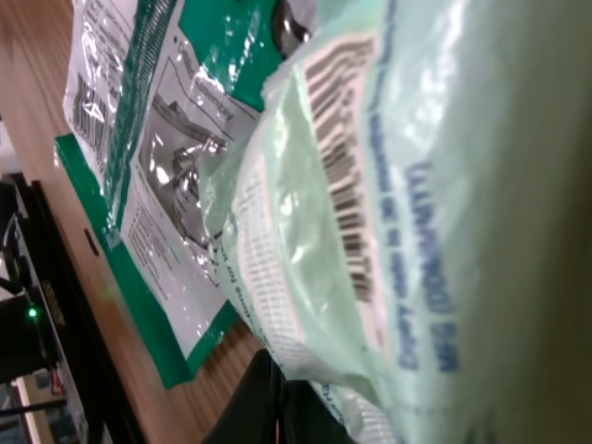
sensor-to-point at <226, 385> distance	6 in.
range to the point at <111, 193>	6 in.
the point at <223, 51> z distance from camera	4 in.
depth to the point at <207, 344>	5 in.
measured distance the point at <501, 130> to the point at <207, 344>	5 in.
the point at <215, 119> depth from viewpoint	4 in.
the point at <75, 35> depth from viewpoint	6 in.
